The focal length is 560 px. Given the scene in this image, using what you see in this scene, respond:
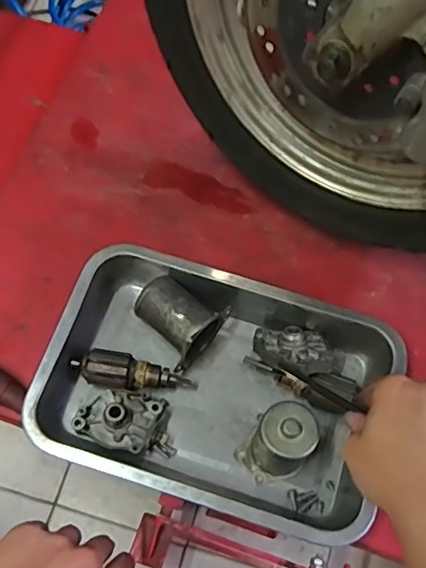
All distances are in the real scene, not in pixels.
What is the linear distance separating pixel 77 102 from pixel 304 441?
46.9 cm

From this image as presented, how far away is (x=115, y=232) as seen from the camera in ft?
2.008

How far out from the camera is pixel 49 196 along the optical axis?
0.623m

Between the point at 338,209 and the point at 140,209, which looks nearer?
the point at 338,209

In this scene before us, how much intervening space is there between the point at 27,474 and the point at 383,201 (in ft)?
2.066

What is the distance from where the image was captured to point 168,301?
521 millimetres

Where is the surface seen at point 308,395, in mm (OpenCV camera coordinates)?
(88, 103, 514)

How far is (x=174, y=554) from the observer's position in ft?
2.494

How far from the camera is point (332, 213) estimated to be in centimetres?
56.6

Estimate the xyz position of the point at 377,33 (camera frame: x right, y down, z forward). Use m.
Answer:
(0.098, -0.148, 0.363)

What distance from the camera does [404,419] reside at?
34.8 cm

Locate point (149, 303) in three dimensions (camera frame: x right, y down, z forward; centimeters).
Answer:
(-5.9, 1.9, 52.3)

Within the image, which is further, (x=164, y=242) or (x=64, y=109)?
(x=64, y=109)

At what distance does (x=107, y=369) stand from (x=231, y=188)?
25.2cm

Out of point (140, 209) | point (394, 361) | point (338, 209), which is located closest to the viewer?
point (394, 361)

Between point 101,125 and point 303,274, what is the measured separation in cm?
29.0

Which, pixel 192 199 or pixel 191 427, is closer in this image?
pixel 191 427

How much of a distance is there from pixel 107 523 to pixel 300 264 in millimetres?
468

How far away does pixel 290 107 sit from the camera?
49.8 centimetres

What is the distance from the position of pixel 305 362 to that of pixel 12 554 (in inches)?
11.28

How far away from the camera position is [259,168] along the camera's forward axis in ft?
1.922

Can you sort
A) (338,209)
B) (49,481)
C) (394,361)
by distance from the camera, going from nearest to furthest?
(394,361), (338,209), (49,481)

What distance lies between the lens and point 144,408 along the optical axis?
20.03 inches
